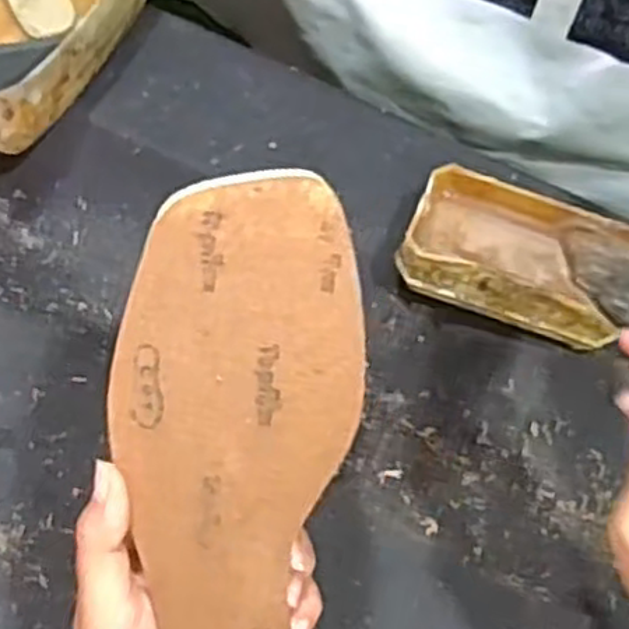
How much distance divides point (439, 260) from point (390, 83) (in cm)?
34.4

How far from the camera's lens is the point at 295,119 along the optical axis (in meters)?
0.598

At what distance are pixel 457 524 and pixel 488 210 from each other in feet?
0.600

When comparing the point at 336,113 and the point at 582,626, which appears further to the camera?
the point at 336,113

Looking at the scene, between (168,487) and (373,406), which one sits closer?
(168,487)

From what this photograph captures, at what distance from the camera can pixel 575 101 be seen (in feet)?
2.434

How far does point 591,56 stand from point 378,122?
20.8 cm

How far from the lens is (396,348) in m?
0.552

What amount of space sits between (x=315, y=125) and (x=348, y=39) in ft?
0.707

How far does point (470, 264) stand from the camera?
1.662 feet

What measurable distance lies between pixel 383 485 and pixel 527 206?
0.176 metres

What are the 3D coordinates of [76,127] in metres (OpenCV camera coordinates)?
(-0.155, -0.121, 0.588)

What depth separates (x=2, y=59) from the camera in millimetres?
489

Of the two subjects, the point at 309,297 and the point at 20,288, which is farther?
the point at 20,288

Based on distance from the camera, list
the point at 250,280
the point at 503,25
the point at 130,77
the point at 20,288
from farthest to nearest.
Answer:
the point at 503,25 → the point at 130,77 → the point at 20,288 → the point at 250,280

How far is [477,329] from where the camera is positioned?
1.815 feet

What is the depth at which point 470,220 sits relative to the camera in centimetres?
55.4

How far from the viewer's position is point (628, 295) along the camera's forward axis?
378mm

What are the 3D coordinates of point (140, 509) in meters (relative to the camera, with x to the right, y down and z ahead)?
(-0.060, 0.067, 0.308)

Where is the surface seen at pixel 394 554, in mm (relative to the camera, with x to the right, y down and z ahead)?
(41, 124, 475)

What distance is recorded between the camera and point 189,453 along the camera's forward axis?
1.012 ft

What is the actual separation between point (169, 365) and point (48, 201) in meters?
0.323

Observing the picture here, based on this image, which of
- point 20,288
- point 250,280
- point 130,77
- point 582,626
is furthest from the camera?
point 130,77
